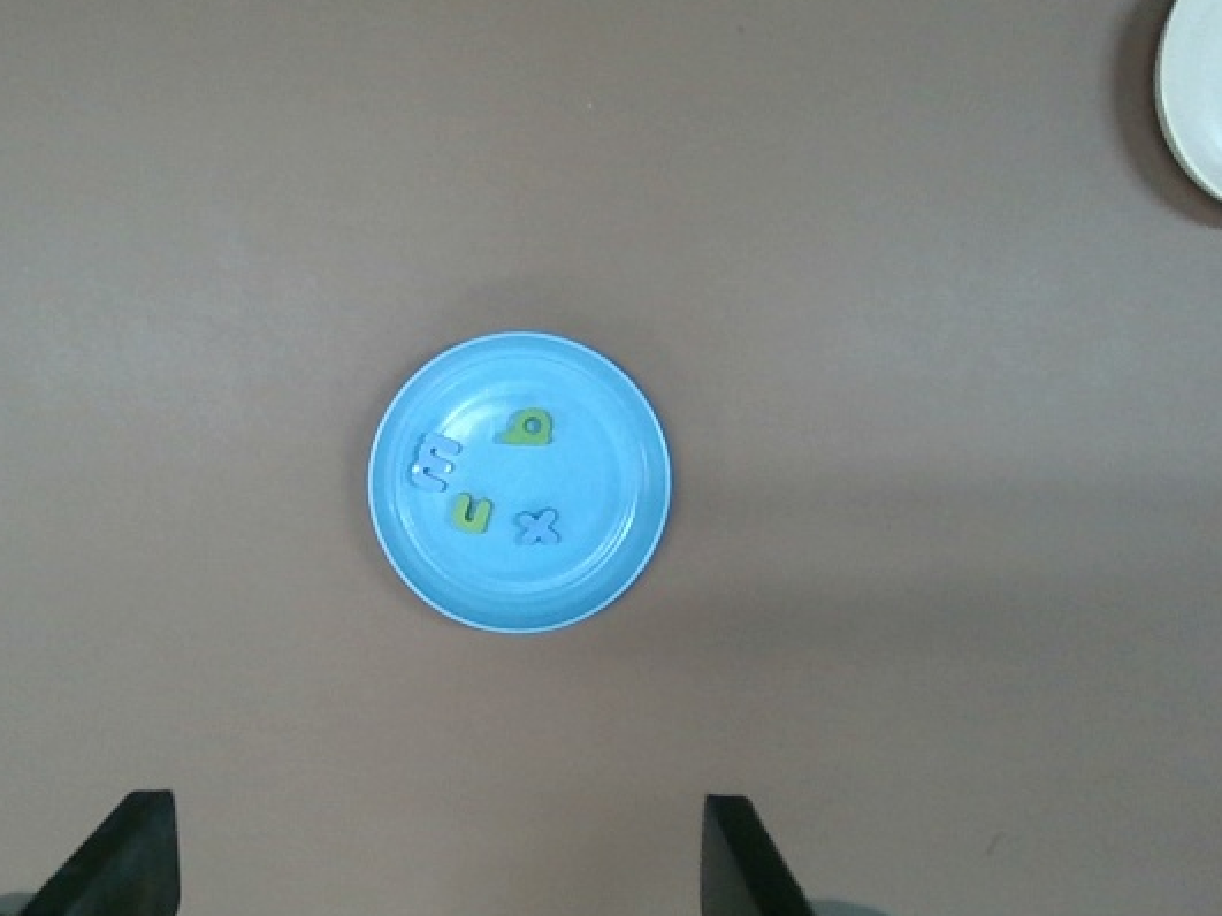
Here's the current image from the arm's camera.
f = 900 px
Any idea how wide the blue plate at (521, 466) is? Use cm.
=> About 19.9 cm across.
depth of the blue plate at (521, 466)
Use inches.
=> Around 23.9 in.
